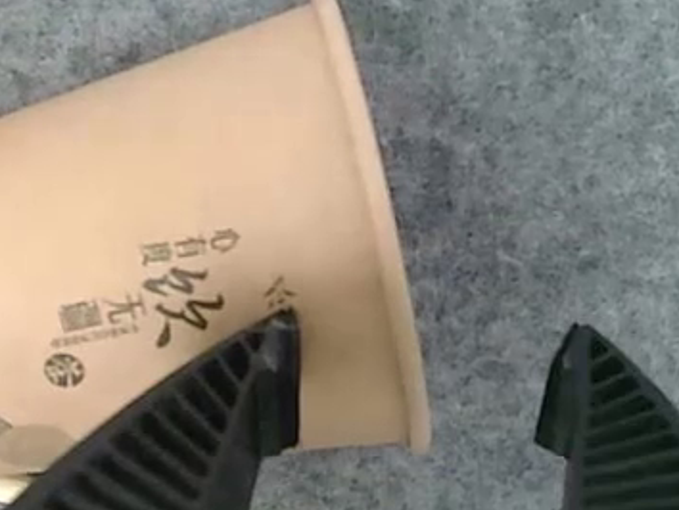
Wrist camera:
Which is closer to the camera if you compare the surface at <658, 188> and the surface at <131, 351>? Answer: The surface at <131, 351>
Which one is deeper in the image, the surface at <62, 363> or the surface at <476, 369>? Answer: The surface at <476, 369>
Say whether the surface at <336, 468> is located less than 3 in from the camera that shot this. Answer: No
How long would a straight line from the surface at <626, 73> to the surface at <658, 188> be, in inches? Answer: 1.0 in
